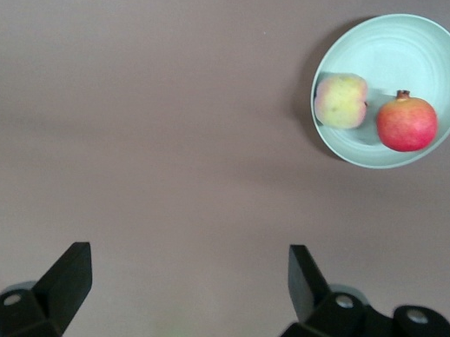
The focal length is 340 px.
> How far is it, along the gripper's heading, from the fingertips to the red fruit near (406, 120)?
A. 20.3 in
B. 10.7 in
B
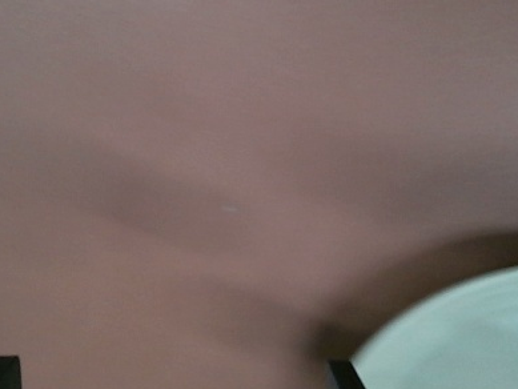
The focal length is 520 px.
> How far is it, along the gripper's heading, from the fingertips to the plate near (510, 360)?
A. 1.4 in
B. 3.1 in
B
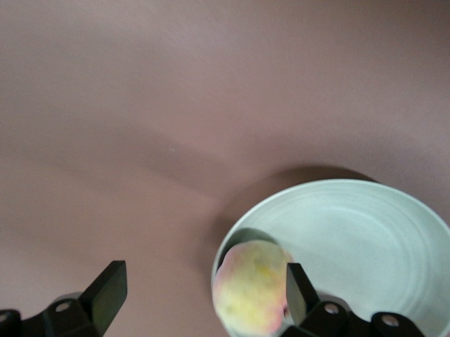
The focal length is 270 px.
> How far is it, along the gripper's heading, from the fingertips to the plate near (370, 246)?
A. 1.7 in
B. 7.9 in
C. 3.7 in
C
